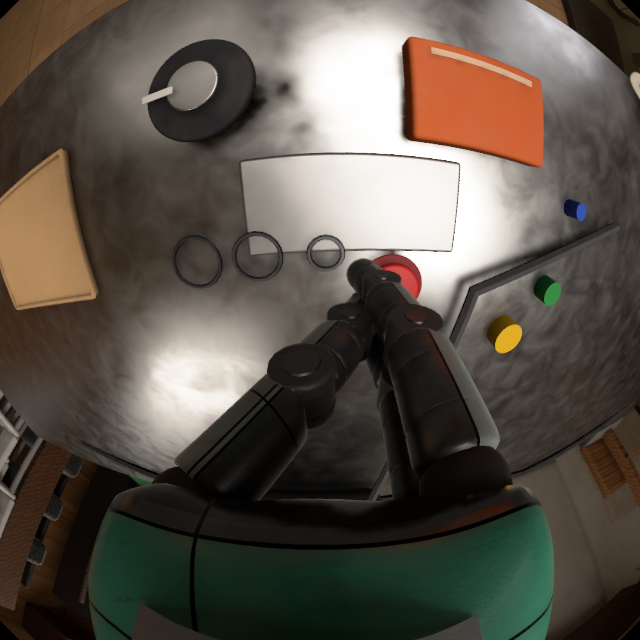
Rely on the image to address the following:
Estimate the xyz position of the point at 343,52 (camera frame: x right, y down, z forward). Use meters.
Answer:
(0.022, -0.251, 0.157)

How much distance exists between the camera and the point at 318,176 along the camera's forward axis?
221 millimetres

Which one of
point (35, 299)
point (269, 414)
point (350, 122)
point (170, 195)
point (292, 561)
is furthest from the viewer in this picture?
point (35, 299)

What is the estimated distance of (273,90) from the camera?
17.9 centimetres

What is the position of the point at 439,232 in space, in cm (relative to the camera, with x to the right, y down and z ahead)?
(12.4, -9.1, 24.6)

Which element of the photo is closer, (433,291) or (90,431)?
(433,291)

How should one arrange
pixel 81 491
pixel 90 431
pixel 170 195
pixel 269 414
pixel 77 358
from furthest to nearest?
1. pixel 81 491
2. pixel 90 431
3. pixel 77 358
4. pixel 170 195
5. pixel 269 414

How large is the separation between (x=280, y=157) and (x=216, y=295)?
0.170 m

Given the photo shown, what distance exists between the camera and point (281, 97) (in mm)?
184

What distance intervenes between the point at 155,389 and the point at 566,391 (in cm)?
87.2

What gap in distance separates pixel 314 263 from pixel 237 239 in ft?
0.281

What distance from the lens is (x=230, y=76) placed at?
5.89 inches

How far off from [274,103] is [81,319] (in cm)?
42.5

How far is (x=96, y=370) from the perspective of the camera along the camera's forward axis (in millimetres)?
373

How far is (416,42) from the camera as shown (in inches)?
5.04

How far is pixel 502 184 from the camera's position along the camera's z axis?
218 millimetres

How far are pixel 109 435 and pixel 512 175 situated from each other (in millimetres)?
965

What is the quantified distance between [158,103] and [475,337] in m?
0.466

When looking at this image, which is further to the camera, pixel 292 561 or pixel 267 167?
pixel 267 167

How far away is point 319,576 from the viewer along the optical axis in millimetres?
19

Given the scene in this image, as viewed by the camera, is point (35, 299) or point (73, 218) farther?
point (35, 299)

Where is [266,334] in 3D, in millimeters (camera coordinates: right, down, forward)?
(-66, 18, 324)

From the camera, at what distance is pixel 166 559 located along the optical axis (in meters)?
0.020
